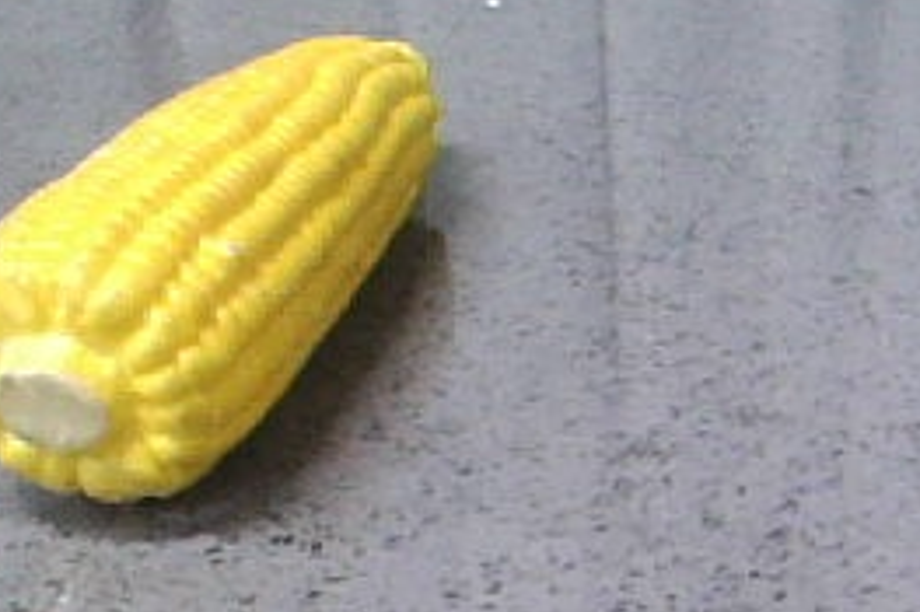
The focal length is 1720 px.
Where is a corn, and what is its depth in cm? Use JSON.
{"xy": [145, 306], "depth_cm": 26.7}
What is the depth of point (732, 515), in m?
0.287
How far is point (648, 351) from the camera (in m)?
0.339
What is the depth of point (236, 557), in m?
0.278
